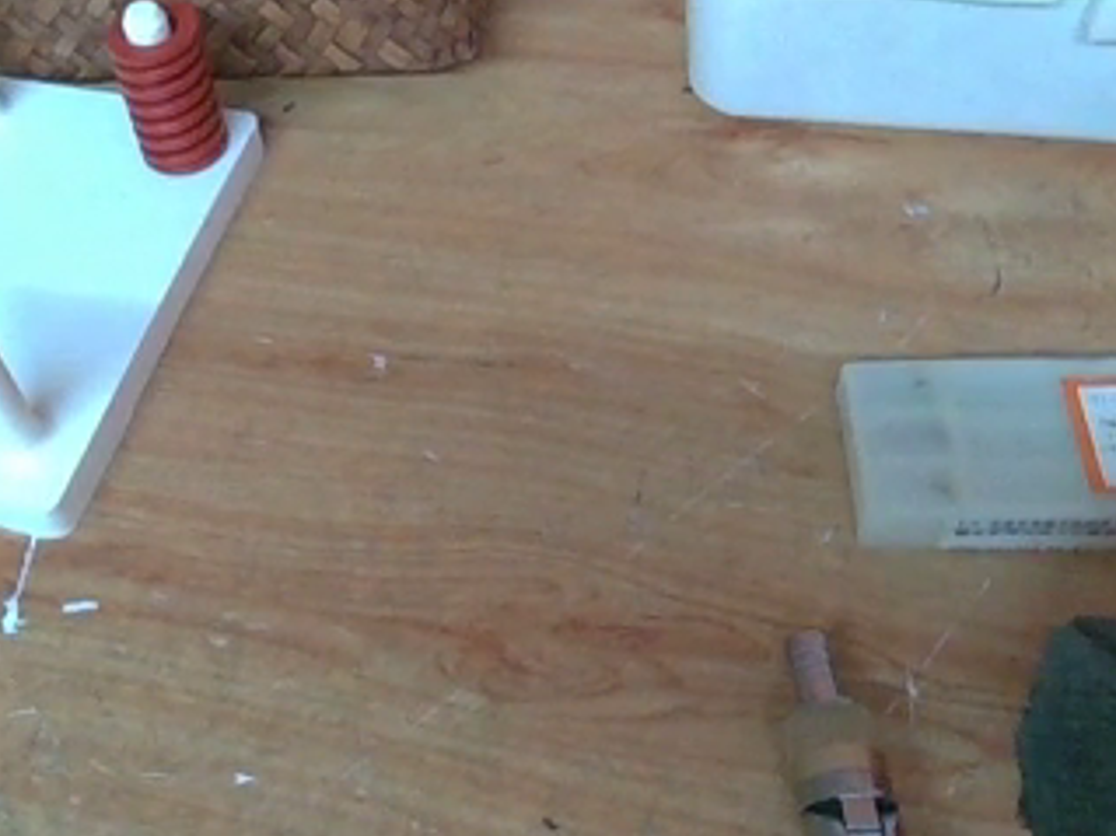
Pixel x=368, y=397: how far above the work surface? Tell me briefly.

Its height is 0.0 inches.

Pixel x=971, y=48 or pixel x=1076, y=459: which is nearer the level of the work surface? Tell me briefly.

It's pixel x=1076, y=459.

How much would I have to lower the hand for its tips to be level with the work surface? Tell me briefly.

I'd estimate 9.5 inches.

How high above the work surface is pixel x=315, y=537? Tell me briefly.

It's 0.0 inches up.

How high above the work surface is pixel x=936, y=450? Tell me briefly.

It's 0.7 inches up.

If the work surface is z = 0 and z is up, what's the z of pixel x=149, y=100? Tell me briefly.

Its height is 2.0 inches.

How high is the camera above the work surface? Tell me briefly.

It's 13.1 inches up.

